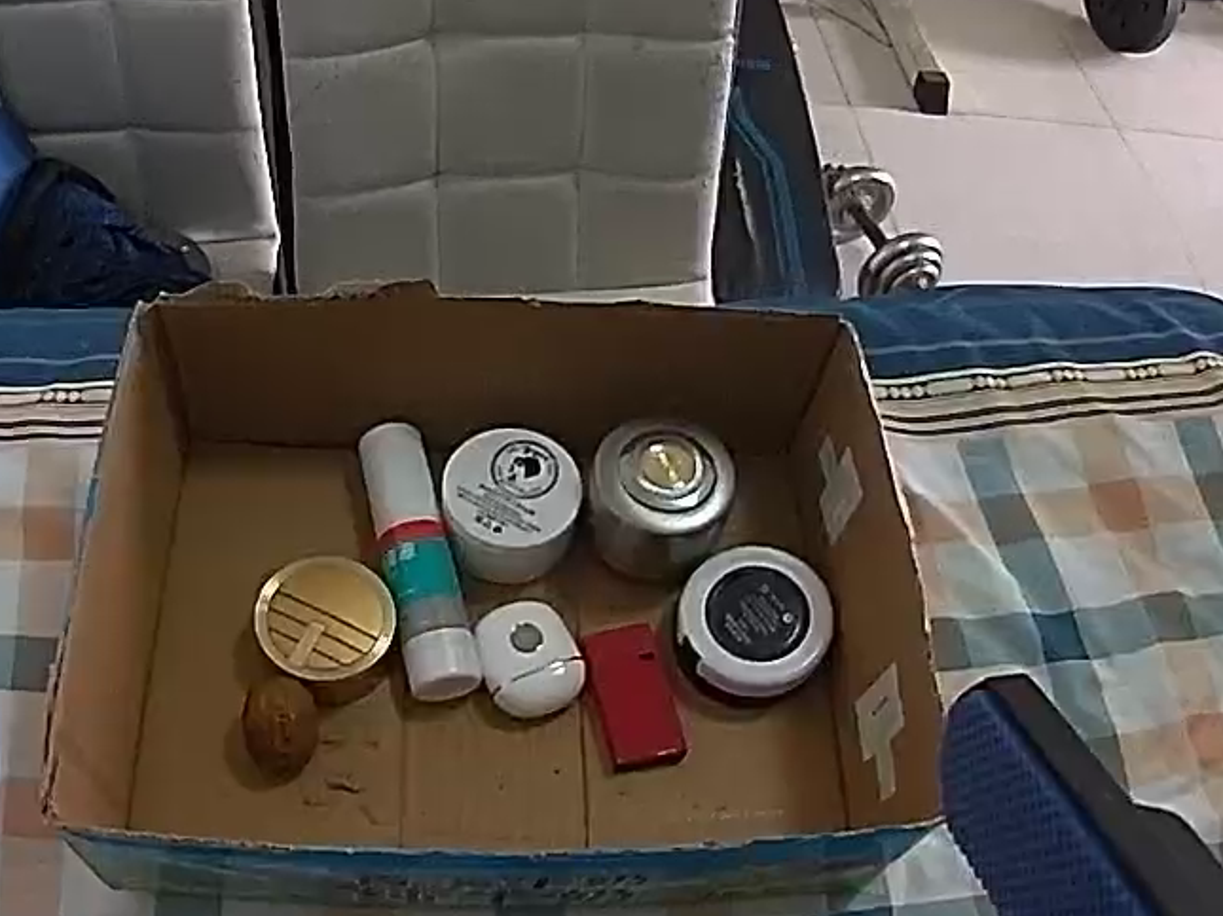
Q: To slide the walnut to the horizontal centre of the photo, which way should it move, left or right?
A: right
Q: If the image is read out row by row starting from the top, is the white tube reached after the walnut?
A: no
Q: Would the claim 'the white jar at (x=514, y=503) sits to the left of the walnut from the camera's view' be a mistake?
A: yes
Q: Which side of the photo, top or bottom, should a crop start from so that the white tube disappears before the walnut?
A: top
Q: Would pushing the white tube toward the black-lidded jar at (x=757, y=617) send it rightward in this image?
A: yes
